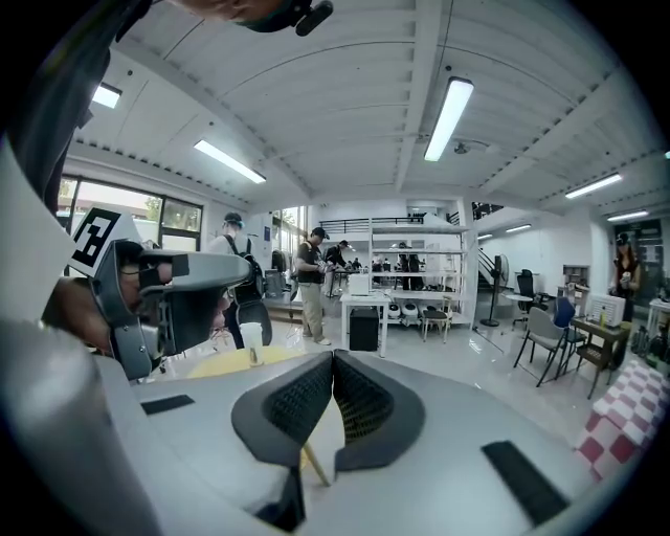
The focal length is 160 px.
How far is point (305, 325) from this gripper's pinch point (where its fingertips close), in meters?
2.55

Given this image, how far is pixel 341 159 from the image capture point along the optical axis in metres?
2.32

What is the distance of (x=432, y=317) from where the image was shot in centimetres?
211.1

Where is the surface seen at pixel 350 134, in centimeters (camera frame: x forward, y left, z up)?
(172.6, -22.1, 187.1)

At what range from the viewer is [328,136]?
1.76 m

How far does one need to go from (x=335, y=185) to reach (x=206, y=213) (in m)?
2.93

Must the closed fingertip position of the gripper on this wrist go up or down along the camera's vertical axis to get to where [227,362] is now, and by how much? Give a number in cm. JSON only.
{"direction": "down", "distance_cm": 36.9}

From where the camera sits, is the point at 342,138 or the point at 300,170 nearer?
the point at 342,138

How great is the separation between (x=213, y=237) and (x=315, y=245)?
264.2cm

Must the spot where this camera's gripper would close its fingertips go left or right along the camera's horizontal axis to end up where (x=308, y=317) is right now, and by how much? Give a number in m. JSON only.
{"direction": "left", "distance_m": 0.361}

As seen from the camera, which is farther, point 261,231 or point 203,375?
point 261,231

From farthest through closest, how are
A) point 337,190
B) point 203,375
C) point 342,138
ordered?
point 337,190 > point 342,138 > point 203,375

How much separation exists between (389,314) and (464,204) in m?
2.88

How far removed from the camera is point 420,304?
2818 mm

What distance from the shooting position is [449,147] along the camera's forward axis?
5.514 feet

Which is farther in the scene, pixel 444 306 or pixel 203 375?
pixel 444 306

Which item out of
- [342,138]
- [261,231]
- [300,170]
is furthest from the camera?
[261,231]

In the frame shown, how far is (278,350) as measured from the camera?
75.9 cm

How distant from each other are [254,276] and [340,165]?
2.40 metres

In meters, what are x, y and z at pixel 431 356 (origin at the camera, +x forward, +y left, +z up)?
(1.722, -1.273, -1.085)

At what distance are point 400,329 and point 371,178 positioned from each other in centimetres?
299.6

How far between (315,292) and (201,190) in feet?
10.31

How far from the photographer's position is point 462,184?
2663 mm

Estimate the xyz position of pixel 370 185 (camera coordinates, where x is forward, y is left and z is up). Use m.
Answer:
(3.207, -0.806, 1.939)

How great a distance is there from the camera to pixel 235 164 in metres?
1.68

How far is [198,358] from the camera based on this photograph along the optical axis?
5.095 ft

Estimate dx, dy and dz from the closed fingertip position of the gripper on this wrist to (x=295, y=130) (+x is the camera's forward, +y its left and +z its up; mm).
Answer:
(1502, 486, 1904)
